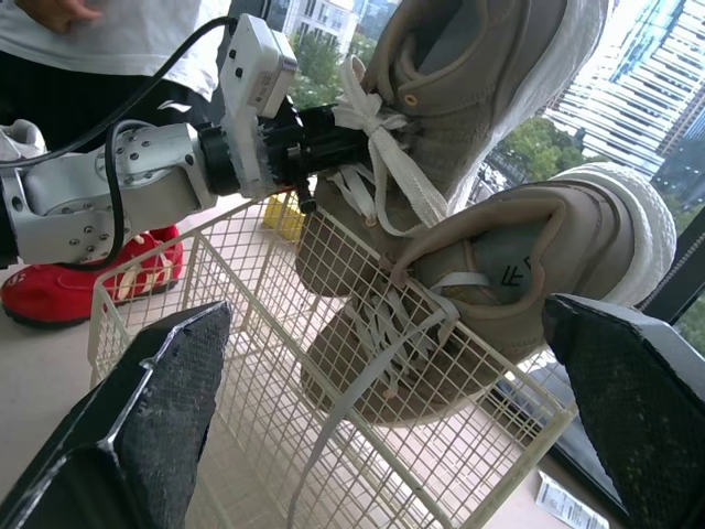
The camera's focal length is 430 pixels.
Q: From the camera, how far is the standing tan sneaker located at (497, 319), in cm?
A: It's 22 cm away.
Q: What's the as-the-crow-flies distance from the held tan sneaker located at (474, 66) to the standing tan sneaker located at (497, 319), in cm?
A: About 13 cm apart.
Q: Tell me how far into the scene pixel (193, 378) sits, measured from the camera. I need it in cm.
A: It's 8 cm away.
